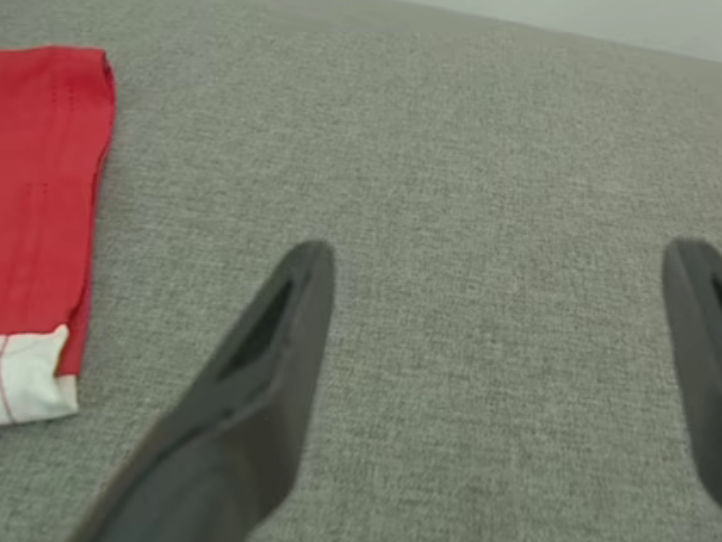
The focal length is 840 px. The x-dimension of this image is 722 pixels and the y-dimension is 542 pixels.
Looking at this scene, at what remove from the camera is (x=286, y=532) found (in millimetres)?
175

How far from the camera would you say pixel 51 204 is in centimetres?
23.2

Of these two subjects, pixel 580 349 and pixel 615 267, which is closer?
pixel 580 349

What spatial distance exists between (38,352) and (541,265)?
0.129 m

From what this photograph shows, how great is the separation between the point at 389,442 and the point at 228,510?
0.115 meters

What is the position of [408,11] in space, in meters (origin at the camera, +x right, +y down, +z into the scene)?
(0.022, -0.125, 0.387)

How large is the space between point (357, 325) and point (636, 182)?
4.72 inches

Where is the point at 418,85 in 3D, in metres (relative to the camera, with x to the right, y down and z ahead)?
(0.022, -0.071, 0.313)

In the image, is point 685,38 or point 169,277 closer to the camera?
point 169,277

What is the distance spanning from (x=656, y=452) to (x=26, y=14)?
28.5 centimetres

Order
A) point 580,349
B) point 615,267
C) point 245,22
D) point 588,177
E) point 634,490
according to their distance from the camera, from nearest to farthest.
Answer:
1. point 634,490
2. point 580,349
3. point 615,267
4. point 588,177
5. point 245,22

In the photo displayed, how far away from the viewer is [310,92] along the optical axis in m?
0.300

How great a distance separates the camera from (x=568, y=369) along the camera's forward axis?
8.14 inches

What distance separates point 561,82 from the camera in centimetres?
33.3

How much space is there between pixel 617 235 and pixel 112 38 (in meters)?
0.203

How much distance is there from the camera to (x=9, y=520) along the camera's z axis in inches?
6.88

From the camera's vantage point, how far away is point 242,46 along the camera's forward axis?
0.325 metres

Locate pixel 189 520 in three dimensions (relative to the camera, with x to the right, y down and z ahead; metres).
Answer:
(-0.014, 0.021, 0.074)

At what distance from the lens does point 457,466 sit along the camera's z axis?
0.187 m

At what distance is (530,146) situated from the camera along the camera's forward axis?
28.5 centimetres

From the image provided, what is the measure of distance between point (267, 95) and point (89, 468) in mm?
152

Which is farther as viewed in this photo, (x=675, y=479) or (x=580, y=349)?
(x=580, y=349)

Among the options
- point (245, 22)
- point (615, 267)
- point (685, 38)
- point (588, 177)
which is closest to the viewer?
point (615, 267)
